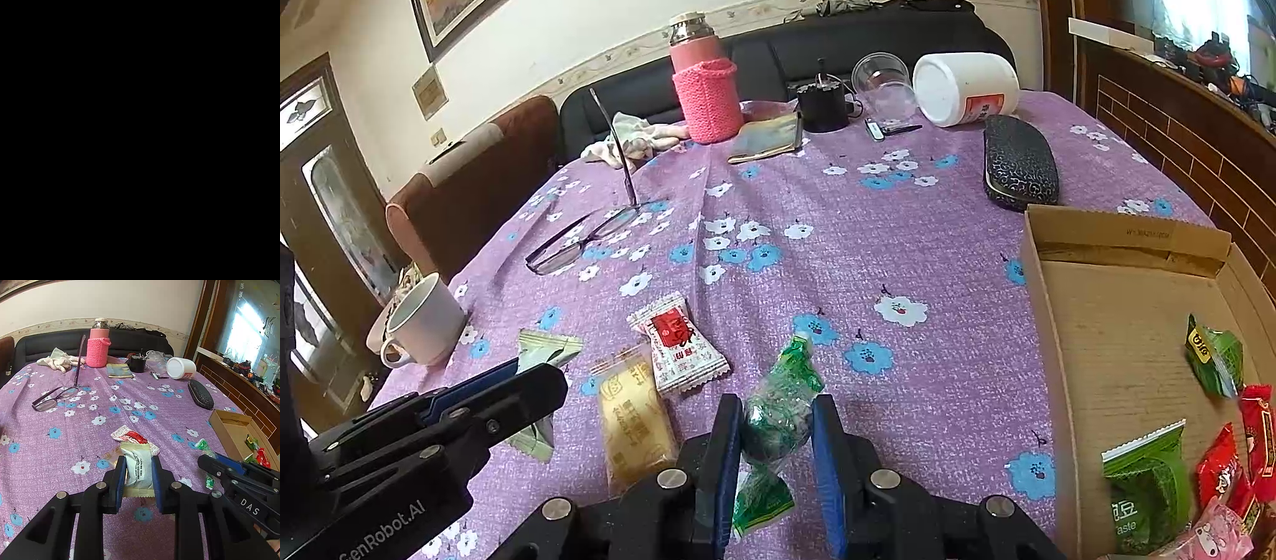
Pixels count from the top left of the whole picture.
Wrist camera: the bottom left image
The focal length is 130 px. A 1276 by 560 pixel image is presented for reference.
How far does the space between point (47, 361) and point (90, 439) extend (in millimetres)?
406

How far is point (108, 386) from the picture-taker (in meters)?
0.326

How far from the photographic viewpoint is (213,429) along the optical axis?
29.5 cm

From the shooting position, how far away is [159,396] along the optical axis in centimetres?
35.1

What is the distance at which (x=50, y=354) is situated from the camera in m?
0.991

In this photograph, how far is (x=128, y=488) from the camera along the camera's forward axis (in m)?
0.104

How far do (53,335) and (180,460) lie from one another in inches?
60.66

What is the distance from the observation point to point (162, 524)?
0.125 m

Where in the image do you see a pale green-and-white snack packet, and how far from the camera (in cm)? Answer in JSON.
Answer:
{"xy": [138, 468], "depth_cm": 11.0}

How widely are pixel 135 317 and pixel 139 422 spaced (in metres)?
1.573

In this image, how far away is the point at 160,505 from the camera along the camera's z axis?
65 millimetres

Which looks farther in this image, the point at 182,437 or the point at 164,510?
the point at 182,437

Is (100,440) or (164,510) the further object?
(100,440)

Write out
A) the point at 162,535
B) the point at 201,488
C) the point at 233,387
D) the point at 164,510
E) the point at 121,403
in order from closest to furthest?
the point at 164,510, the point at 162,535, the point at 201,488, the point at 121,403, the point at 233,387

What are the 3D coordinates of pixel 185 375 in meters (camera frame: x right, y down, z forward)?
(0.170, -0.171, 0.461)

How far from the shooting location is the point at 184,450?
221mm

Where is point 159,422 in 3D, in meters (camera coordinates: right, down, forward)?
(0.039, 0.006, 0.261)

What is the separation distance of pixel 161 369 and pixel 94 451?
1.365 ft
